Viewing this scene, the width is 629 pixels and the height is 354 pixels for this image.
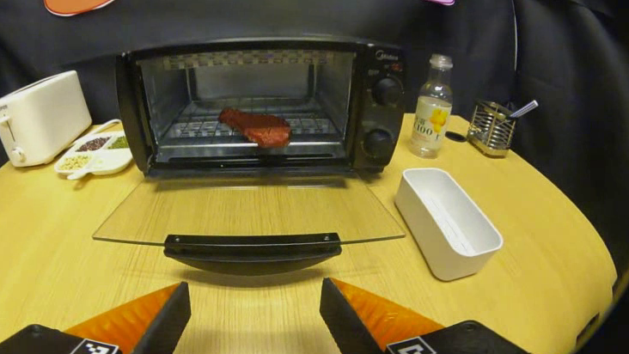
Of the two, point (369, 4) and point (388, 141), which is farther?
point (369, 4)

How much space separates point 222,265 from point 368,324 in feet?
0.432

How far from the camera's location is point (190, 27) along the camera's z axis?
479mm

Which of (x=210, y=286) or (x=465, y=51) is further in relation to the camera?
(x=465, y=51)

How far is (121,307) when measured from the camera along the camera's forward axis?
0.090 meters

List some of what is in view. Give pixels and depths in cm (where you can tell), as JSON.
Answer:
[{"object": "toaster", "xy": [39, 116], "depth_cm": 27.5}, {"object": "empty white dish", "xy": [448, 222], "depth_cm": 29.8}, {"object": "sectioned plate", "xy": [94, 153], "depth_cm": 34.7}, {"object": "black electric oven", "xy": [381, 114], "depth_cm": 31.3}, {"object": "bottle", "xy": [433, 106], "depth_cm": 38.8}, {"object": "wire holder", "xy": [494, 125]}]

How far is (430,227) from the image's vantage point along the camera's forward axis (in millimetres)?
251

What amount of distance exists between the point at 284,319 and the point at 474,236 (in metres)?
0.215

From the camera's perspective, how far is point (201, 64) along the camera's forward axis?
0.826ft

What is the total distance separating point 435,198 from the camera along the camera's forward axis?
1.081 feet

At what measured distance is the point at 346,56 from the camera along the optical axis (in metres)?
0.281

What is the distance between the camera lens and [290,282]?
22.4 cm

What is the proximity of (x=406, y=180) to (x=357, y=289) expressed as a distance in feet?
0.641

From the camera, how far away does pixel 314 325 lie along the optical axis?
0.188 meters

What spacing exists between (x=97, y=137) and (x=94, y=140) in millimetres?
13

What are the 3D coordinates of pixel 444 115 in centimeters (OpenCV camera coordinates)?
(21.3, -10.7, 39.5)

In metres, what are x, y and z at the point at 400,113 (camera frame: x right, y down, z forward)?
(0.108, -0.085, 0.318)

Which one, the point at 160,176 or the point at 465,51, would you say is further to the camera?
the point at 465,51
